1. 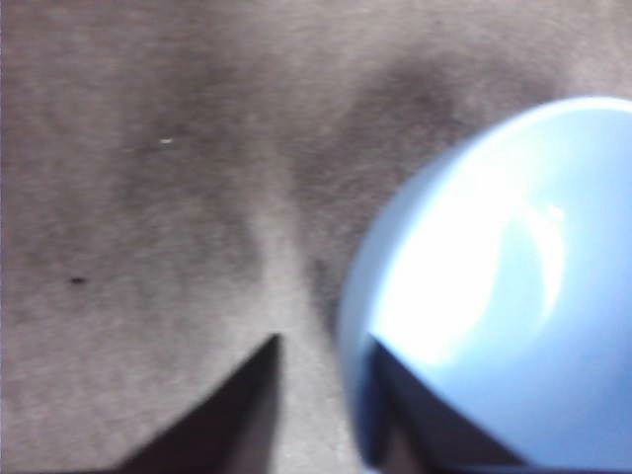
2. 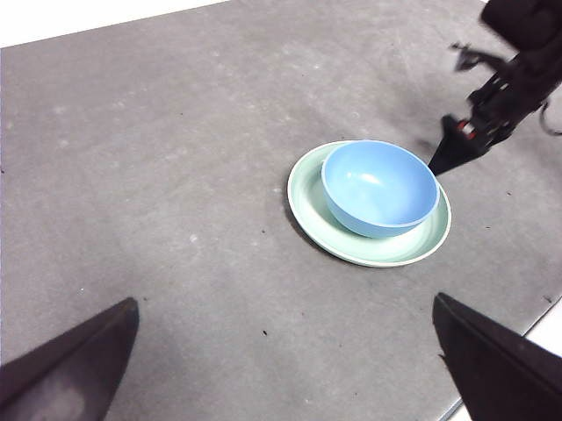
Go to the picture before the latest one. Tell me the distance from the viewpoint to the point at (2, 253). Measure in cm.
12.3 cm
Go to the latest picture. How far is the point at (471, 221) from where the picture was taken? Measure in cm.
51.0 cm
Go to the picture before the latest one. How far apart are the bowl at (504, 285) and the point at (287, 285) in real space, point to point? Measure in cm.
7.8 cm
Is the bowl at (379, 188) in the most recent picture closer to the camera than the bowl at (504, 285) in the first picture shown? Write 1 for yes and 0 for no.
0
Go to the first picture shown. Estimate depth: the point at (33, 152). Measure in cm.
12.2 cm
